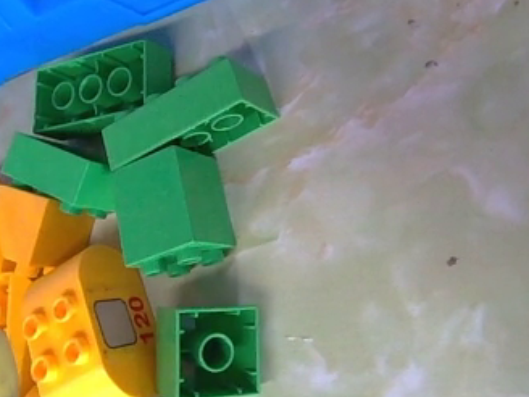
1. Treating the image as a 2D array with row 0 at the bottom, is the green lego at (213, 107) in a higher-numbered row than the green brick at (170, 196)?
yes
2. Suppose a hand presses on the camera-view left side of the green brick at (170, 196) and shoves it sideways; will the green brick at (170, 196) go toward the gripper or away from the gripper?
toward the gripper
